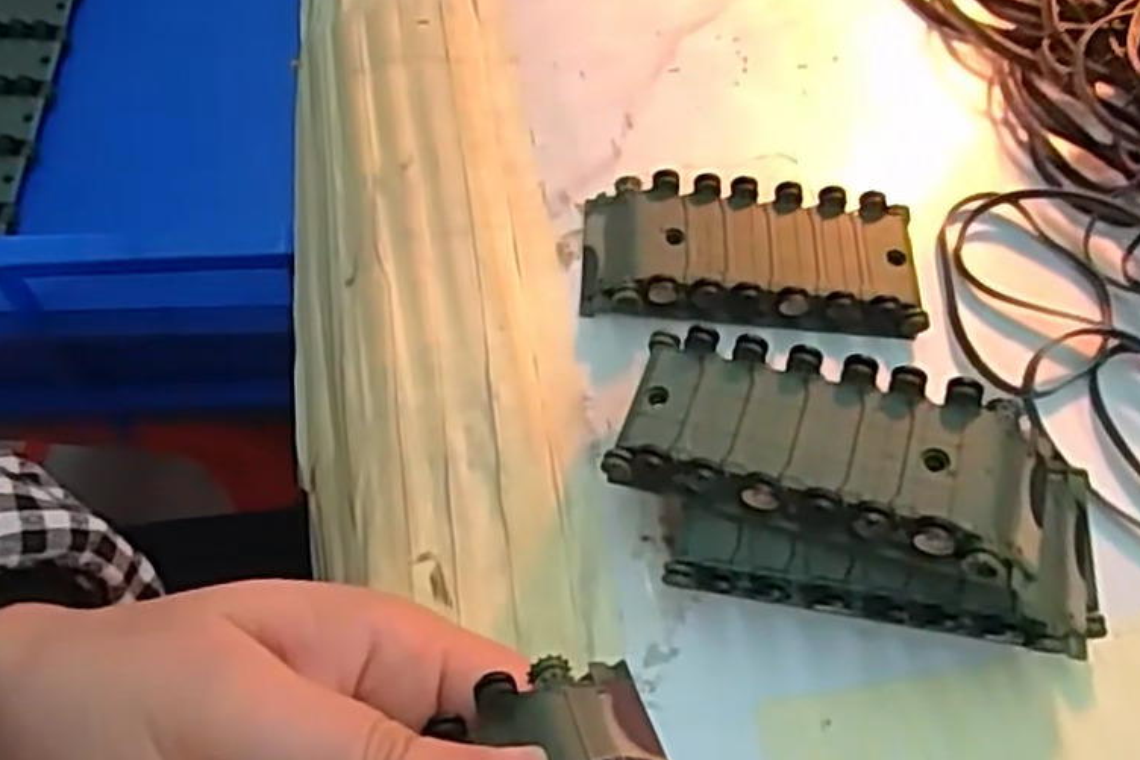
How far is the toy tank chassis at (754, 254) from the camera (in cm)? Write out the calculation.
Edge pixels: (582, 238), (914, 263)
True size ≈ 9.9 cm
Apparent size = √((914 − 582)² + (263 − 238)²) = 333 px
Focal length ≈ 1020 px
Depth = focal length × true size ÷ apparent size = 1020 × 9.9 ÷ 333 = 30.3 cm
